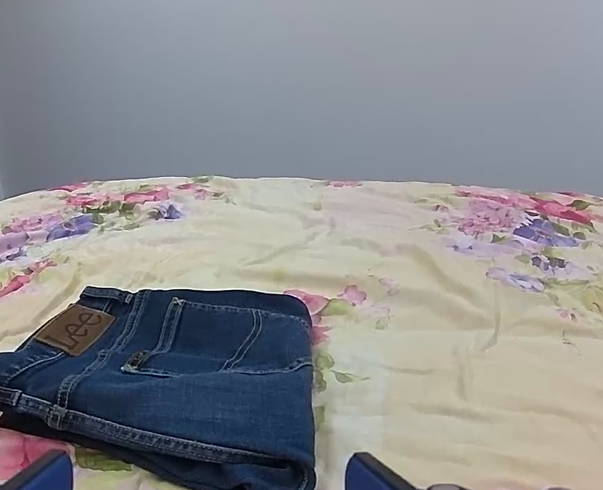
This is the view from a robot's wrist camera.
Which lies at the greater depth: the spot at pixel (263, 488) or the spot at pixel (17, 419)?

the spot at pixel (17, 419)

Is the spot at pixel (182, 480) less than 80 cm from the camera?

yes

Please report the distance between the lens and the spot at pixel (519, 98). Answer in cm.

190.9 cm

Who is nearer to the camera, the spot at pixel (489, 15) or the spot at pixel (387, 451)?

the spot at pixel (387, 451)

